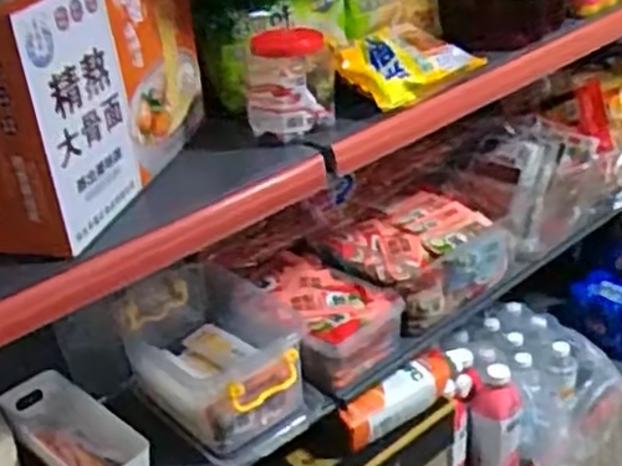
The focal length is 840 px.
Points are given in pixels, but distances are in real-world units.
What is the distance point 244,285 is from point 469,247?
0.348 meters

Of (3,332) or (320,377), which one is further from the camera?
(320,377)

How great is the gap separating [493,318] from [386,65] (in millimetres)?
739

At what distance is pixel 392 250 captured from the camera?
1.348 metres

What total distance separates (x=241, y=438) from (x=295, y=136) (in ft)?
1.326

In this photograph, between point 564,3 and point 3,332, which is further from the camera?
point 564,3

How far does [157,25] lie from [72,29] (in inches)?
7.33

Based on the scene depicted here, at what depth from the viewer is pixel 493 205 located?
4.669 ft

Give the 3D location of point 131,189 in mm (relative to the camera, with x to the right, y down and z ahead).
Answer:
(-191, -46, 882)

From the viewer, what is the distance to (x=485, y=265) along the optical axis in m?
1.347

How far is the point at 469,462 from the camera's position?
4.964 ft

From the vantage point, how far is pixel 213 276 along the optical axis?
1.261 meters

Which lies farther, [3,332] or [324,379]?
[324,379]

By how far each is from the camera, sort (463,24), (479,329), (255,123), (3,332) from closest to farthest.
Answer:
(3,332)
(255,123)
(463,24)
(479,329)

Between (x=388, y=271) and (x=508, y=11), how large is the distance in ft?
1.368

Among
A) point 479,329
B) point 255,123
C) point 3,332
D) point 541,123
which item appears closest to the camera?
point 3,332

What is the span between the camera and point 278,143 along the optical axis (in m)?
1.014

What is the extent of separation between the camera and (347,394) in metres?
1.212

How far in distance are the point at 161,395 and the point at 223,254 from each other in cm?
23.3

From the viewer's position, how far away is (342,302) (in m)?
1.239

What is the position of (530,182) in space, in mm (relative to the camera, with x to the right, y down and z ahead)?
(371, -84, 1480)

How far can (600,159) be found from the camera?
1524 millimetres

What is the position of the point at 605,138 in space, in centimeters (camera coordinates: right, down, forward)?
(50.5, -16.0, 152.0)
